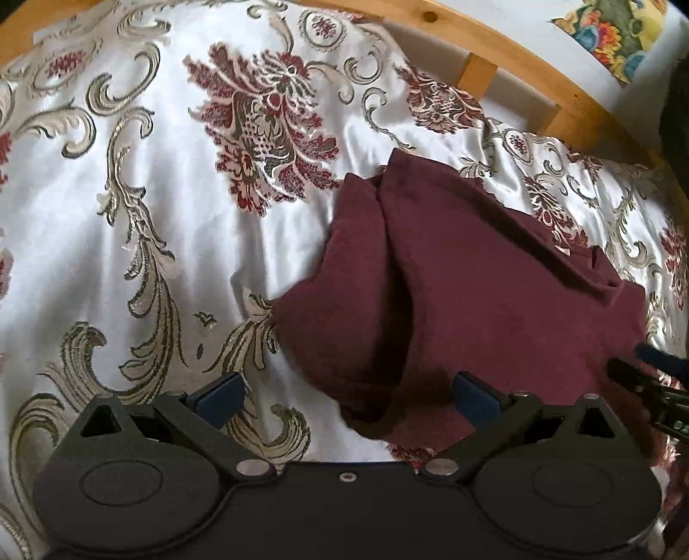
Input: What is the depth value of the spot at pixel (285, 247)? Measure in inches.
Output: About 8.5 in from the camera.
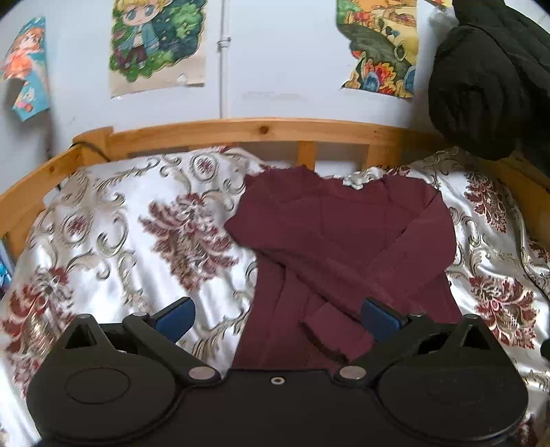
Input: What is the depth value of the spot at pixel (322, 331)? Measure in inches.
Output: About 12.5 in from the camera.
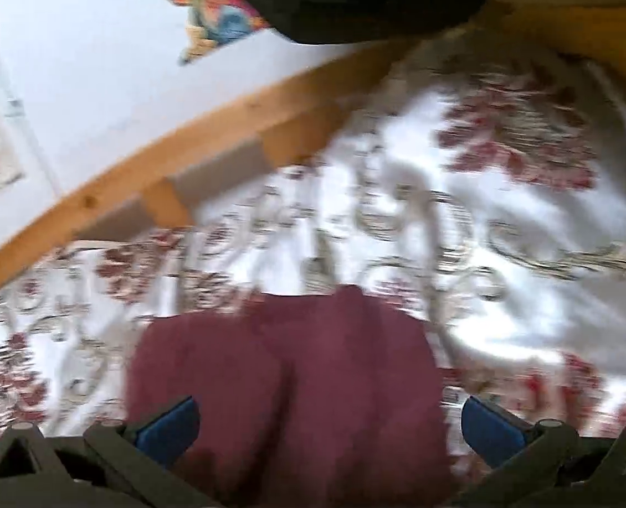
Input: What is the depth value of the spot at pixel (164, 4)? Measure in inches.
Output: About 20.1 in from the camera.
